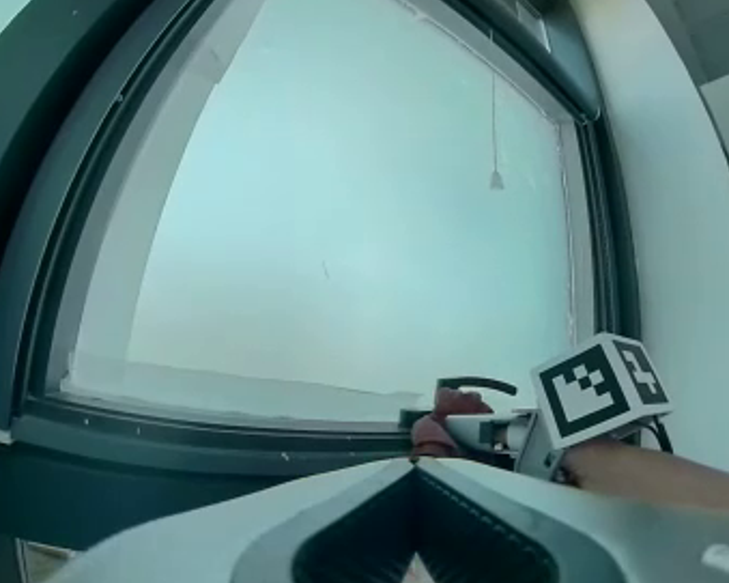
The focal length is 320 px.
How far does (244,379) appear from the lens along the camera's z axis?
0.299m

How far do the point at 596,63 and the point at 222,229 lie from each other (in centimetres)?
112.5

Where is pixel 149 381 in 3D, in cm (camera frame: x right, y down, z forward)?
(-19.2, 7.8, 26.1)

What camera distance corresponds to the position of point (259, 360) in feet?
1.014

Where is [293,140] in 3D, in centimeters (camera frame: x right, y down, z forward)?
(-8.6, -17.7, 36.7)

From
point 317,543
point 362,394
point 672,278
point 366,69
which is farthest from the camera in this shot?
point 672,278

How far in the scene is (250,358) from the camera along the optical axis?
1.004 feet

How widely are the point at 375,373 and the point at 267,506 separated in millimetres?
293

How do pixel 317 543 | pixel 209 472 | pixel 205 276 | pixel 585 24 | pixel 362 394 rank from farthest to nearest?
pixel 585 24 → pixel 362 394 → pixel 205 276 → pixel 209 472 → pixel 317 543

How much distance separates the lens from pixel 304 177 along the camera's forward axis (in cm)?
36.6

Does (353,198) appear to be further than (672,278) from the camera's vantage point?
No

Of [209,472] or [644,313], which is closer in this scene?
[209,472]

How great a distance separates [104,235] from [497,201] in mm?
552

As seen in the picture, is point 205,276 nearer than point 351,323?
Yes

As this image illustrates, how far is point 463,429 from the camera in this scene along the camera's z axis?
10.94 inches

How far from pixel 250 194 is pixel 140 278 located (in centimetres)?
13.6

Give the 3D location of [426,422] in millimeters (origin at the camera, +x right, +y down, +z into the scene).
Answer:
(63, 136, 315)

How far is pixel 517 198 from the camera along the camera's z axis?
563 mm

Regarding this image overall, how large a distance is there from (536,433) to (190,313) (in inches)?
12.22

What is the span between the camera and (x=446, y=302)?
0.433 m

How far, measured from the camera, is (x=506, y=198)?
54.5cm

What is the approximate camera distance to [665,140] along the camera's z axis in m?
0.545

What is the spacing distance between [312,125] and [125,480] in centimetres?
40.2
